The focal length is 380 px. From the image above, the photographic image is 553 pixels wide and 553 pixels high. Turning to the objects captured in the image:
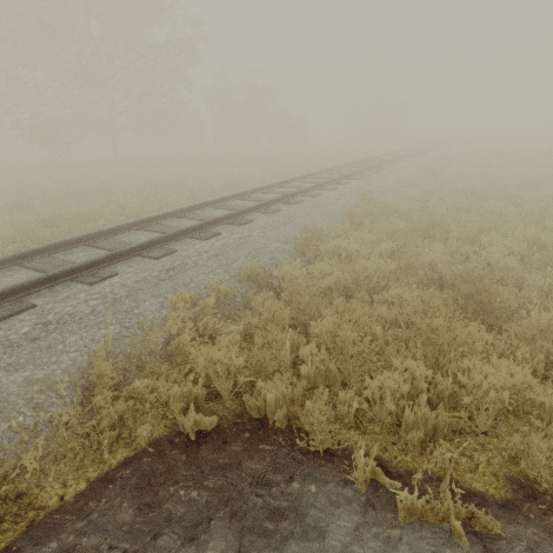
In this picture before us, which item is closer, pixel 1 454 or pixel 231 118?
pixel 1 454

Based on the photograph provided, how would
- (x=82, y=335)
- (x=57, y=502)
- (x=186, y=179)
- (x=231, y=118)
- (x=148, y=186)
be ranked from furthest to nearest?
(x=231, y=118) > (x=186, y=179) > (x=148, y=186) > (x=82, y=335) > (x=57, y=502)

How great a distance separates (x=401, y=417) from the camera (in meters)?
3.90

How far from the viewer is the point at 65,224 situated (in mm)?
10278

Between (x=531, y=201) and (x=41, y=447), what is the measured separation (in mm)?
12186

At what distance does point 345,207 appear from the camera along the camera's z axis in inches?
421

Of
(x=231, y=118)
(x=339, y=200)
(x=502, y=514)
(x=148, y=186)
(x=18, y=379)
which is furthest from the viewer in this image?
(x=231, y=118)

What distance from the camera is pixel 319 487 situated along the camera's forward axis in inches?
131

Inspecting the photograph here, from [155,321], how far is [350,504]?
3.06 meters

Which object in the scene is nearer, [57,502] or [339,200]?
[57,502]

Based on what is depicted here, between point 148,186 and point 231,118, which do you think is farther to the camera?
point 231,118

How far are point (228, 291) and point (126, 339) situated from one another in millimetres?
1606

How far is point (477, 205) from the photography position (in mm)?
10382

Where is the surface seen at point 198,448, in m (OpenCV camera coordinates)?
(-0.73, 1.62, 3.78)

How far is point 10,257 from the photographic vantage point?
21.8ft

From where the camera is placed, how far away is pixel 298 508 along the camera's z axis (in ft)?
10.4

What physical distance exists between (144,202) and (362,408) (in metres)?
10.7

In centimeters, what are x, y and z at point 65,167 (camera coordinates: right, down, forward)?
(-1356, -713, 2484)

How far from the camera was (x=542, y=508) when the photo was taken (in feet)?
9.66

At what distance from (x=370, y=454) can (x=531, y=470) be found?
1349mm

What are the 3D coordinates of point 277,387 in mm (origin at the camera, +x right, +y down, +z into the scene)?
(20, 1159, 4087)

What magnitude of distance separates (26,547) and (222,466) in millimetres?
1492

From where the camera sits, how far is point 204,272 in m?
6.50
